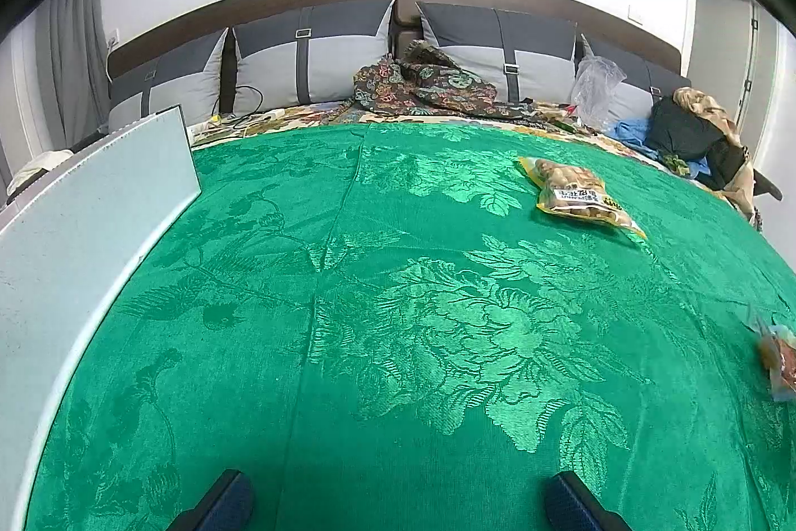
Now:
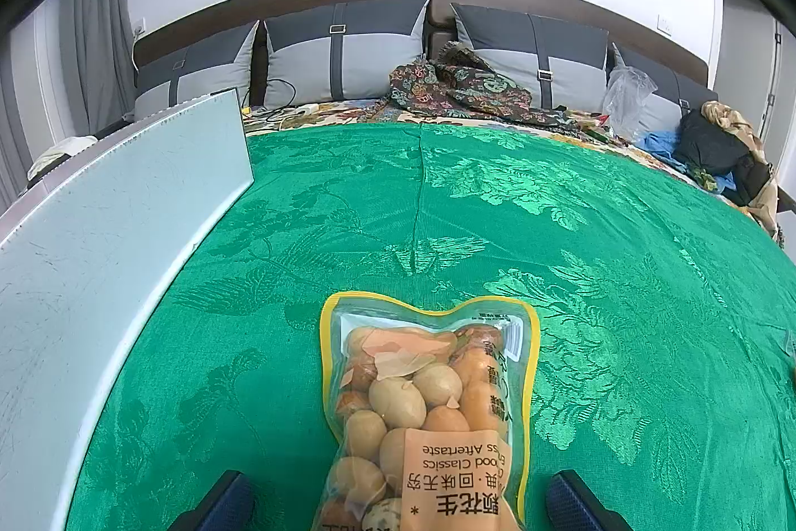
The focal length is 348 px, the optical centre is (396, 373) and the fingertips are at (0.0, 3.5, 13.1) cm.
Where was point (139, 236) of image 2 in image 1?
[85, 255]
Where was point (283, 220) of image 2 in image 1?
[218, 228]
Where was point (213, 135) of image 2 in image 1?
[157, 154]
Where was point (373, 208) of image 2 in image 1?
[300, 210]
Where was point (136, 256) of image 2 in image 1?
[84, 272]
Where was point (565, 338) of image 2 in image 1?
[467, 321]
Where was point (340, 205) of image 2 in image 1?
[270, 209]
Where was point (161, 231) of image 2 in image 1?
[106, 248]
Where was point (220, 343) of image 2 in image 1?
[148, 346]
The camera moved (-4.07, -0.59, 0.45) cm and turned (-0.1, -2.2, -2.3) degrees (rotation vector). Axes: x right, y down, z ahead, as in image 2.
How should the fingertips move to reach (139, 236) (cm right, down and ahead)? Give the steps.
Same point in image 1: (85, 255)
Lens distortion: too large to triangulate
Depth ≈ 14.5 cm
Right of the camera ≈ -14.6 cm
Down from the camera ≈ -7.8 cm
From the fingertips = (right, down, depth) - fingertips = (-14.6, -7.8, 14.5) - (0.0, 3.5, 13.1) = (-14.6, -11.3, 1.4) cm
Would closing now pinch that exact spot? no
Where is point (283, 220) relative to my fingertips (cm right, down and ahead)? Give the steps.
Same point in image 1: (218, 228)
Lens distortion: too large to triangulate
Depth ≈ 21.9 cm
Right of the camera ≈ -7.9 cm
Down from the camera ≈ -10.8 cm
From the fingertips = (right, down, depth) - fingertips = (-7.9, -10.8, 21.9) - (0.0, 3.5, 13.1) = (-7.9, -14.3, 8.8) cm
Would closing now pinch that exact spot? no
